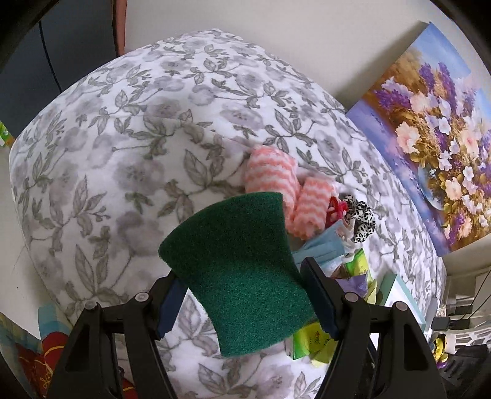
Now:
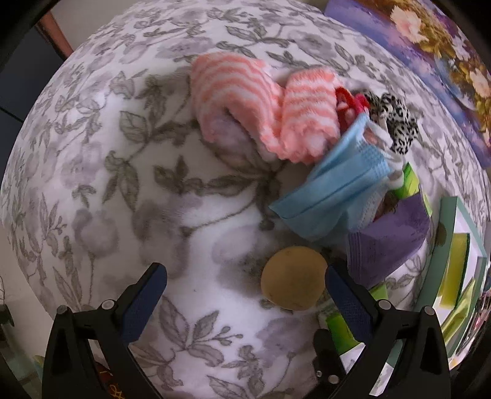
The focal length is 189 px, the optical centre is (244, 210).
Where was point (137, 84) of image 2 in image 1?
[206, 136]
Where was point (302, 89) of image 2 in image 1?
[312, 193]
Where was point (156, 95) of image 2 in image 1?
[217, 152]
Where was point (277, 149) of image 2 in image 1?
[289, 227]
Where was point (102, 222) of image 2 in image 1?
[152, 230]
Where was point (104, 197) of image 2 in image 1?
[160, 213]
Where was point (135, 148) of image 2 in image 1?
[195, 188]
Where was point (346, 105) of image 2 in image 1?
[333, 209]
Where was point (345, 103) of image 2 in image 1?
[333, 208]
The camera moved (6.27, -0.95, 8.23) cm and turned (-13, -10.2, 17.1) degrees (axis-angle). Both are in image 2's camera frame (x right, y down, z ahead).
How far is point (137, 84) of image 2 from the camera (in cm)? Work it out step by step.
In image 1: (206, 136)
Lens distortion: too large to triangulate
Depth by eye ≈ 13.9 cm
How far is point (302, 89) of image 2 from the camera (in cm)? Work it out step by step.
In image 1: (312, 193)
Lens distortion: too large to triangulate
Depth by eye ≈ 11.6 cm
